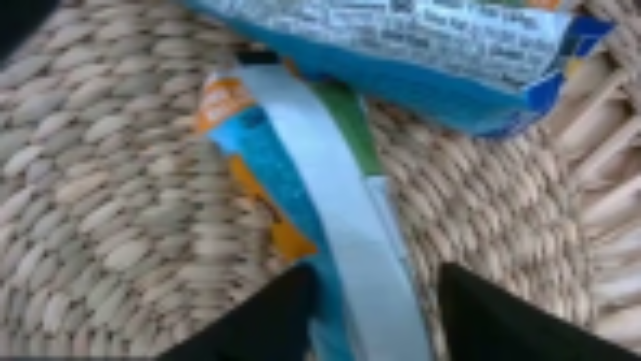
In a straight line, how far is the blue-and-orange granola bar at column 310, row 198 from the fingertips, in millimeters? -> 33 millimeters.
